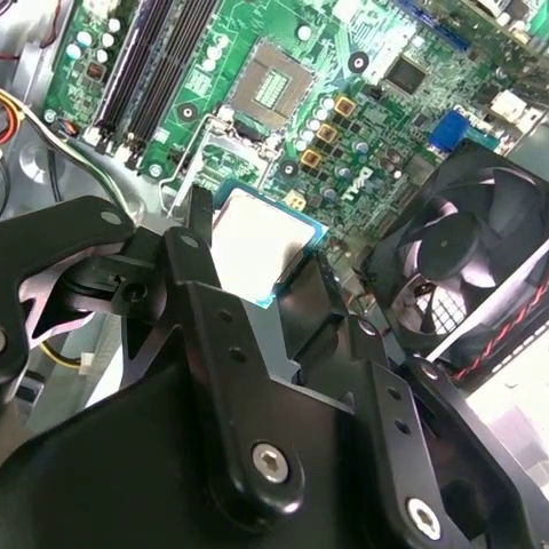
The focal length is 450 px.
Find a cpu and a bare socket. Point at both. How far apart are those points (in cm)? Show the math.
Cpu: pixel (260, 245), depth ≈ 14.8 cm
Bare socket: pixel (271, 80), depth ≈ 26.9 cm
Gap across the image ≈ 10.7 cm
Depth gap = 26.9 - 14.8 = 12.1 cm
Distance = sqrt(gap across the image^2 + depth gap^2) = sqrt(10.7^2 + 12.1^2) = 16.2 cm
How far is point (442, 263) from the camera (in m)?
0.217
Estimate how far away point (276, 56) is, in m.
0.262
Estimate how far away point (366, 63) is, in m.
0.266
